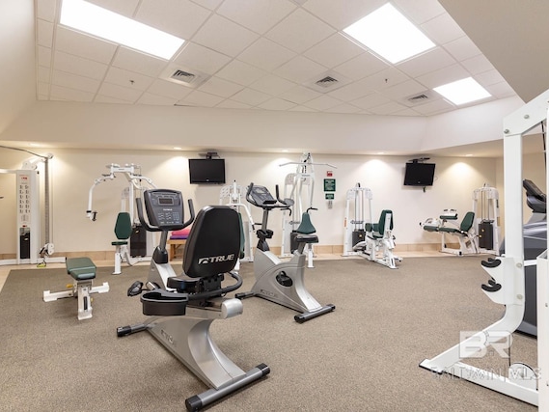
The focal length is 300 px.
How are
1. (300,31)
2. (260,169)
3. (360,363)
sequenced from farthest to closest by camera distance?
(260,169) > (300,31) > (360,363)

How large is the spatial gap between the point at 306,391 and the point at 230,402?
50 cm

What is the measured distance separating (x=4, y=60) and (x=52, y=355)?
133 inches

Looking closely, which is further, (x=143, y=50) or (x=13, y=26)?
(x=143, y=50)

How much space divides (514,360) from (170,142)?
6.05 meters

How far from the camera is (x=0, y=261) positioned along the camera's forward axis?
18.4 ft

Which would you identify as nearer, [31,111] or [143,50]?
[143,50]

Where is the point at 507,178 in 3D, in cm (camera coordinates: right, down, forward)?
(140, -16, 177)

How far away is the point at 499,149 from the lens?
22.3 feet

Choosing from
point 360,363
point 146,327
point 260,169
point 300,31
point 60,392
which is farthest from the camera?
point 260,169

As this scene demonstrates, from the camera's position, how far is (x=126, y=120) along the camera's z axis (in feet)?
18.9

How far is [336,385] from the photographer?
200 cm

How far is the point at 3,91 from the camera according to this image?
13.3ft

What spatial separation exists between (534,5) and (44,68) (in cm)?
560

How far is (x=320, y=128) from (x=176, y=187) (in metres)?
3.57

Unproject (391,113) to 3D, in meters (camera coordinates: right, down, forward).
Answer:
(2.57, -2.04, 6.52)

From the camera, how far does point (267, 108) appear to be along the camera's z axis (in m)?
6.09

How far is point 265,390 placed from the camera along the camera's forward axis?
6.39 feet

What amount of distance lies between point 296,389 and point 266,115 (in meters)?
5.34

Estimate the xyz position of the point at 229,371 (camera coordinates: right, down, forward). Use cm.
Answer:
(-31, 112, 199)

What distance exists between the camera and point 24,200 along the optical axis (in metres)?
5.66

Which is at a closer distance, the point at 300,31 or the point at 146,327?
the point at 146,327

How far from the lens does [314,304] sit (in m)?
3.32
